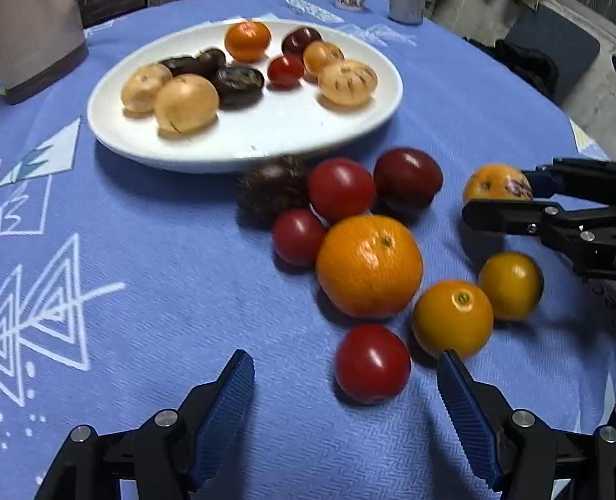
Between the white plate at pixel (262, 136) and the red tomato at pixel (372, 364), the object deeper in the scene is the white plate.
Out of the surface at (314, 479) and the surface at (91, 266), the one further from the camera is the surface at (91, 266).
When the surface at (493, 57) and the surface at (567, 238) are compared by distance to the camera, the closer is the surface at (567, 238).
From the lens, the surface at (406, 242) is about 0.131 m away.
